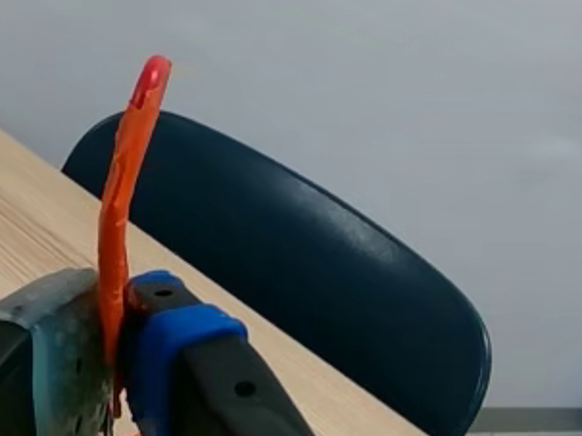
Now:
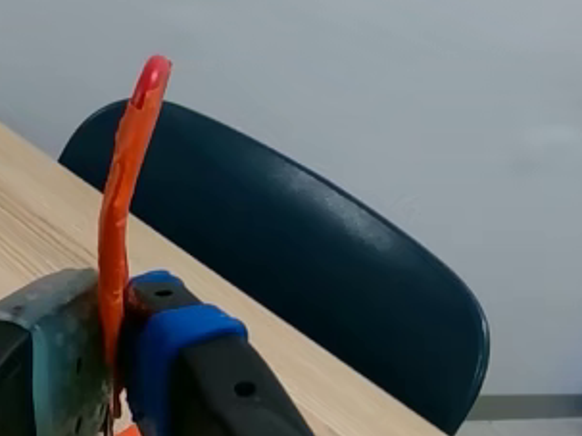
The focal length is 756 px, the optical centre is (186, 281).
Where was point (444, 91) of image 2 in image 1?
[448, 103]
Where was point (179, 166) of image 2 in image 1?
[182, 177]
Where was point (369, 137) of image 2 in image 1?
[373, 149]
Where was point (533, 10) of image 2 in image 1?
[536, 24]
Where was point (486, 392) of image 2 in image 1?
[489, 405]
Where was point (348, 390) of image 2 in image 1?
[349, 404]
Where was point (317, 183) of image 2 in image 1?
[320, 196]
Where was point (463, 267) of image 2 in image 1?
[466, 280]
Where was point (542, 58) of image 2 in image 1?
[546, 72]
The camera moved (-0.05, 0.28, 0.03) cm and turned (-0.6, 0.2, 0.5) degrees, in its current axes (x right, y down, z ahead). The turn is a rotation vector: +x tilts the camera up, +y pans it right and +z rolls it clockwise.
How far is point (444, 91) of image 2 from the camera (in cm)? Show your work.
Same point in image 1: (448, 103)
Lens distortion: small
With the camera's turn undone = (448, 103) rotated by (0.6, -0.2, -0.5) degrees = (444, 93)
Shift in y = 93 - 91 = 2 px, too small to triangulate
Estimated depth ~ 112.8 cm
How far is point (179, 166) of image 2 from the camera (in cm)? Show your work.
Same point in image 1: (182, 177)
Lens distortion: small
With the camera's turn undone = (182, 177) rotated by (0.6, -0.2, -0.5) degrees = (178, 169)
Shift in y = 169 - 166 = 3 px, too small to triangulate
Estimated depth ~ 69.9 cm
